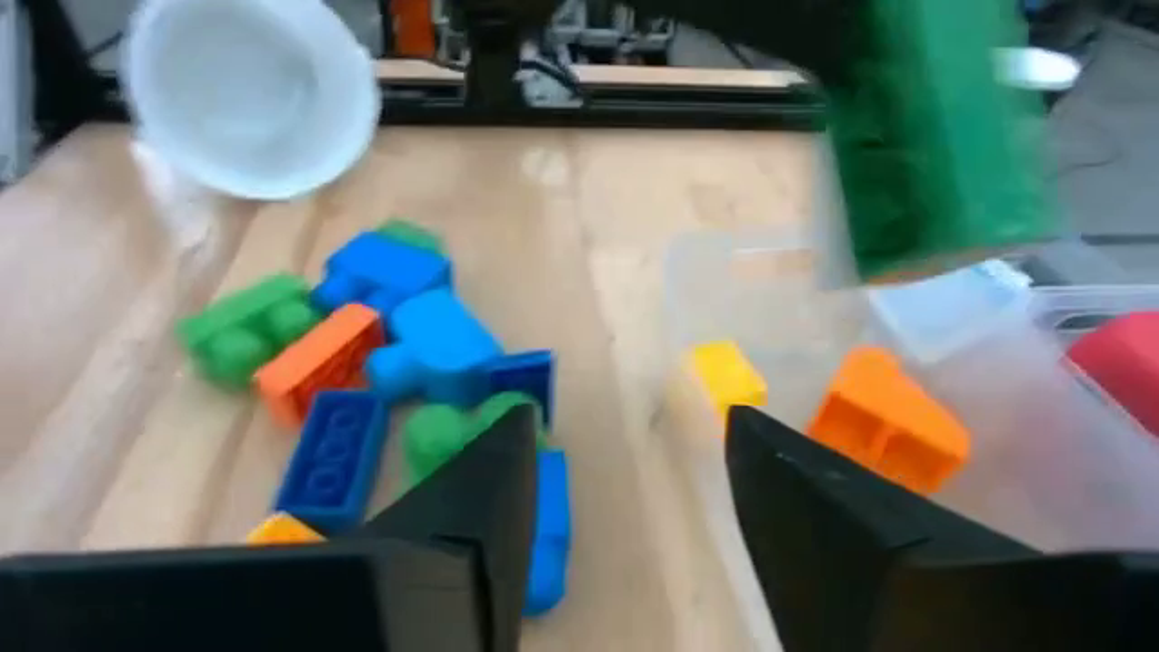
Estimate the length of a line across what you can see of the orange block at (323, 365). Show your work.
True size ≈ 6.5 cm
Endpoints: (270, 406), (380, 323)
Size in the image = √((380 - 270)² + (406 - 323)²) = 138 px
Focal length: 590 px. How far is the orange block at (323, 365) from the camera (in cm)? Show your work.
Distance from the camera = focal length · true size / size in the image = 590 · 6.5 / 138 = 27.8 cm
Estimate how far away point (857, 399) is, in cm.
27.4
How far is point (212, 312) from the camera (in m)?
0.30
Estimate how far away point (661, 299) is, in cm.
38.5
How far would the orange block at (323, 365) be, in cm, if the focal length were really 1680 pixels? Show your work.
Distance from the camera = focal length · true size / size in the image = 1680 · 6.5 / 138 = 79.1 cm
